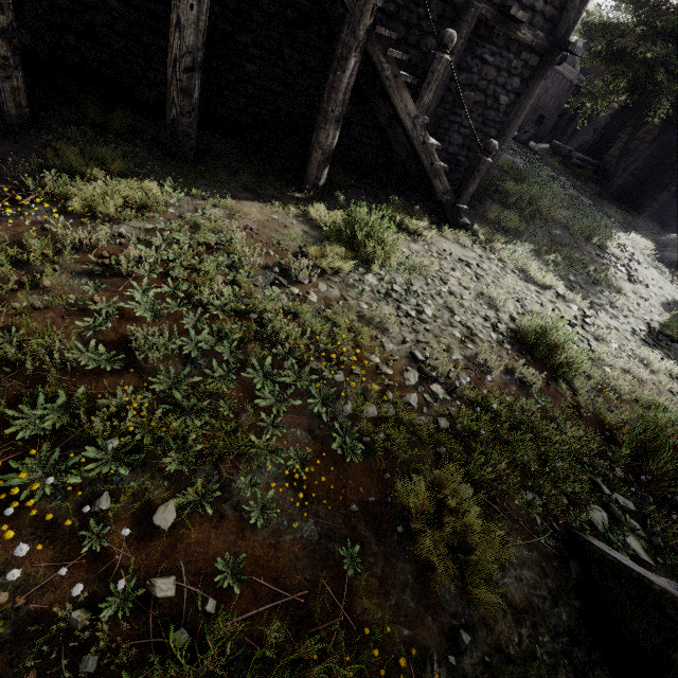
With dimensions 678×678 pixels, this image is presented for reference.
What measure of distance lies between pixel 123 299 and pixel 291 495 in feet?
8.18

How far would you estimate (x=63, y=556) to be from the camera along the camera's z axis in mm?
1922

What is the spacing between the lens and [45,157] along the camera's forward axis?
454 centimetres

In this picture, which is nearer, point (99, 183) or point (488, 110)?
point (99, 183)

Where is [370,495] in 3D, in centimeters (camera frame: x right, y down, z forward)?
(26, 128, 279)

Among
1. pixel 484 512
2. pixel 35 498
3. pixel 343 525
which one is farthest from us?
pixel 484 512

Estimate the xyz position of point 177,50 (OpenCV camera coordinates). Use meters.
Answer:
(-2.33, -4.17, 4.89)

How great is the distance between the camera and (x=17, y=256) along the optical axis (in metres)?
3.22

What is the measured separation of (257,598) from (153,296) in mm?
2793

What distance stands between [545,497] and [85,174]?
6802 mm

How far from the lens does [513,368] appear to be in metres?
4.80

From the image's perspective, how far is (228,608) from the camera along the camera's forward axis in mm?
2002

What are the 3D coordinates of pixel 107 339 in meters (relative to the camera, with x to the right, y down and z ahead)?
(-2.03, 0.00, 2.98)

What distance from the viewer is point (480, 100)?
27.1 ft

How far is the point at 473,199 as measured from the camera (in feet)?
32.9

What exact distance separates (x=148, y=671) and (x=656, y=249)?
17.4 metres

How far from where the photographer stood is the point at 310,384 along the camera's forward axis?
339 centimetres

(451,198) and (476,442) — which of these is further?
(451,198)

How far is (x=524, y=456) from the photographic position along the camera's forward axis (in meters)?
3.57

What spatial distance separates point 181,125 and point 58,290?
3.82 m

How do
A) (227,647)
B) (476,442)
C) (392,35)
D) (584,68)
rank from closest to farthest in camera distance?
(227,647) < (476,442) < (392,35) < (584,68)

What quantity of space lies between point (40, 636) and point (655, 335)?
10551 millimetres

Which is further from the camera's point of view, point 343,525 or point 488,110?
point 488,110
